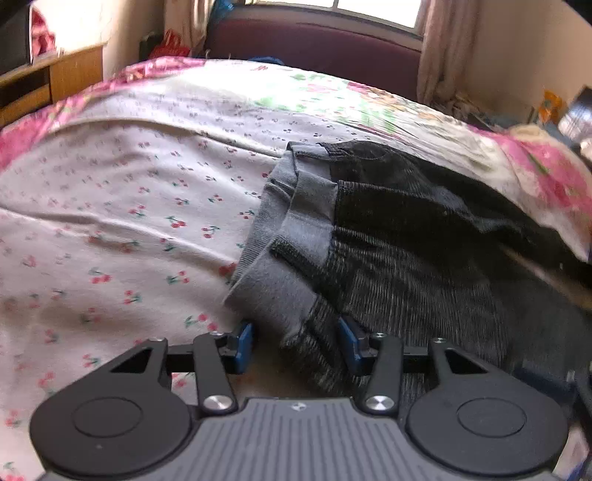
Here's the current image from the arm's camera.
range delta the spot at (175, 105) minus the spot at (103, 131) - 4.5 inches
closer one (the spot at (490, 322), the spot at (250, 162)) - the spot at (490, 322)
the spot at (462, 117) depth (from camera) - 55.5 inches
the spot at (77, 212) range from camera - 7.2 inches
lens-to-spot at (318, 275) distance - 6.3 inches
